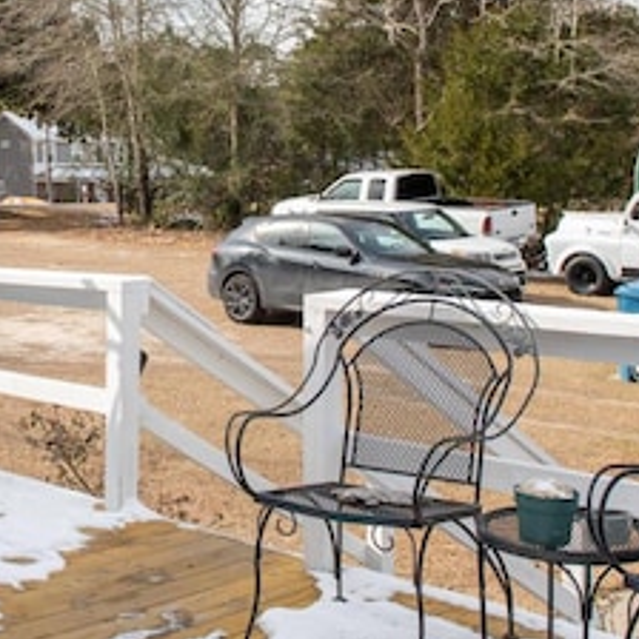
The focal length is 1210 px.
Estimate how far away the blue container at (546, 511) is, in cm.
260.9
